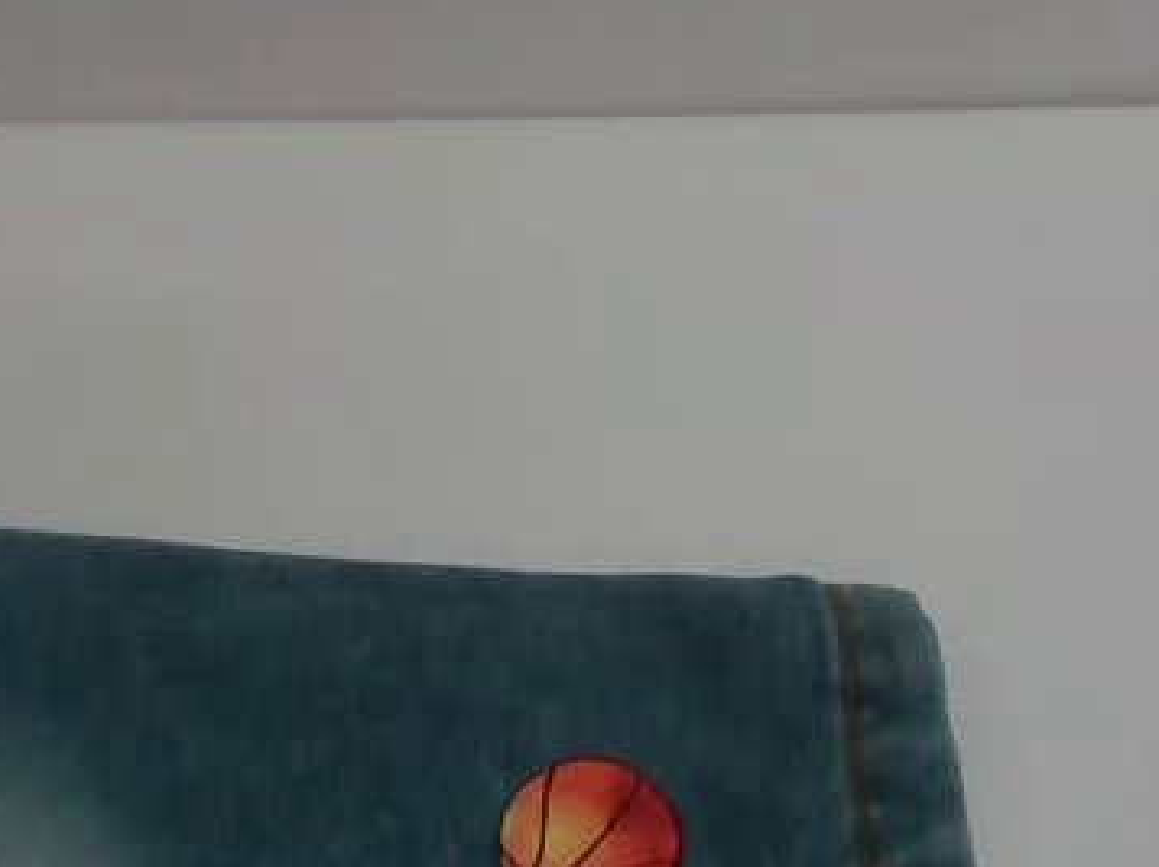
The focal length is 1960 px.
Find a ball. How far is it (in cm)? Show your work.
Location: (592, 849)
Edges: (501, 839), (680, 839)
Size in the image = 680 - 501 = 179 px
Physical size ≈ 2.7 cm
Distance from the camera = focal length * physical size / size in the image = 1960 * 2.7 / 179 = 29.6 cm
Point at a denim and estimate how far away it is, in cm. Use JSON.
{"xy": [79, 784], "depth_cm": 29.4}
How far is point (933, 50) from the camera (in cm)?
39.7
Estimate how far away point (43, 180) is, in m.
0.389
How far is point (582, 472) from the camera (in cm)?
34.4
